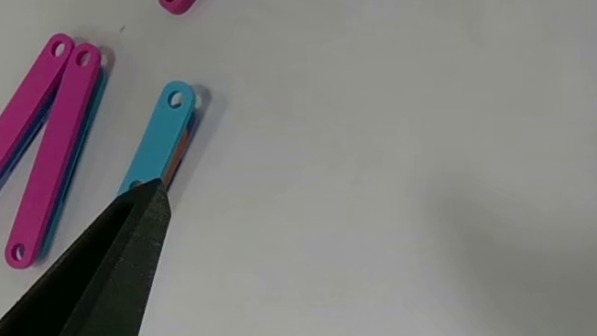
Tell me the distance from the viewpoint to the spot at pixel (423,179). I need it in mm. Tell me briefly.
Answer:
I'd say 268 mm.
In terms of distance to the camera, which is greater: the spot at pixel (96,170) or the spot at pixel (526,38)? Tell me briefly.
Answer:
That's the spot at pixel (96,170).
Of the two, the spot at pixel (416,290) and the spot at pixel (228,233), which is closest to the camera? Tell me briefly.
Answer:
The spot at pixel (416,290) is in front.
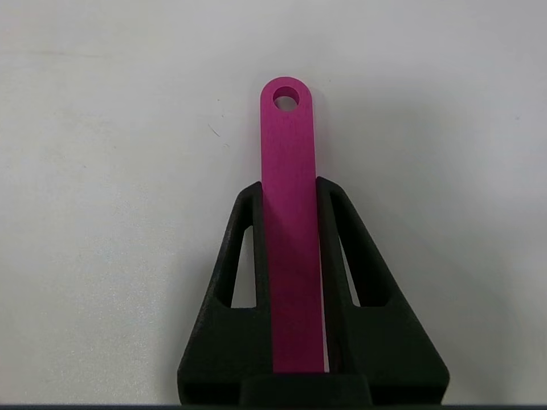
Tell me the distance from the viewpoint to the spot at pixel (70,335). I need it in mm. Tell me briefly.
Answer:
I'd say 123 mm.
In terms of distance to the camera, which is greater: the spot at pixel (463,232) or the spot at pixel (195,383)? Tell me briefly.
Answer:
That's the spot at pixel (463,232).
